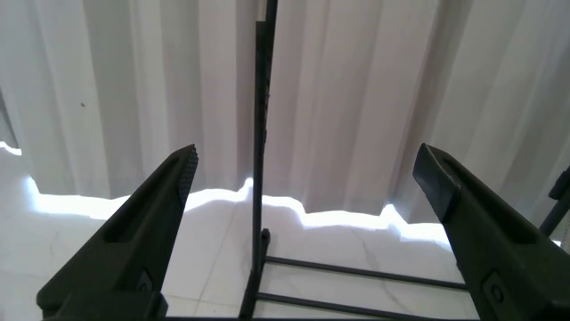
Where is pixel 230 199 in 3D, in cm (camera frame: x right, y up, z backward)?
(-22.0, -15.2, -121.8)

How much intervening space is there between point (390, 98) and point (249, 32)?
0.51 meters

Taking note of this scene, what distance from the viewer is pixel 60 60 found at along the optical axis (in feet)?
3.21

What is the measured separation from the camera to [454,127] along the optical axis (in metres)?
0.98

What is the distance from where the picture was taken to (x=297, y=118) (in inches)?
40.76

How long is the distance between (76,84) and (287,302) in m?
1.04

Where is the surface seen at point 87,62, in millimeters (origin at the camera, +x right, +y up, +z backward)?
(-668, 345, -982)

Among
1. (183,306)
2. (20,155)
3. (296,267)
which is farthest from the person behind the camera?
(20,155)

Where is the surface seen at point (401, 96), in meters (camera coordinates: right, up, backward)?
(0.395, 0.221, -0.959)

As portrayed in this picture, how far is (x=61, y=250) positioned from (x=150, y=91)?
0.61 metres

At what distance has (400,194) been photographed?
3.791 ft

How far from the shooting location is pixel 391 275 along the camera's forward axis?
3.192ft

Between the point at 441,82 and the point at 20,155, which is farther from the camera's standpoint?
the point at 20,155

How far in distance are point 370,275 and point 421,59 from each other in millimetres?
717

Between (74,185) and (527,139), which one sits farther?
(74,185)

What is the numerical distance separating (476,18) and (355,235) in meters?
0.81

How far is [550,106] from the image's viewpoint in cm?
91.1

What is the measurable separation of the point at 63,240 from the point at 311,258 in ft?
2.79

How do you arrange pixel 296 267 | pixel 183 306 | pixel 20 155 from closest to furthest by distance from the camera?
pixel 183 306, pixel 296 267, pixel 20 155

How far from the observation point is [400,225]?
1.17m

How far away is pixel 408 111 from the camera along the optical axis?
976mm

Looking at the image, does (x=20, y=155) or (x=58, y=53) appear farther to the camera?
(x=20, y=155)

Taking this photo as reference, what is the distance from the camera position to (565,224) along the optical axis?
0.69m
